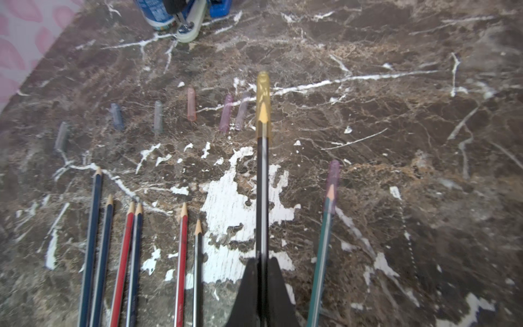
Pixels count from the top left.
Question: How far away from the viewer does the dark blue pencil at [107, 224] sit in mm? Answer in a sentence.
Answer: By my estimate, the dark blue pencil at [107, 224] is 199mm from the camera.

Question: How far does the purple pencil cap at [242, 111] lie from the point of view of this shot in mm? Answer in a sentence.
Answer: The purple pencil cap at [242, 111] appears at a camera distance of 218mm.

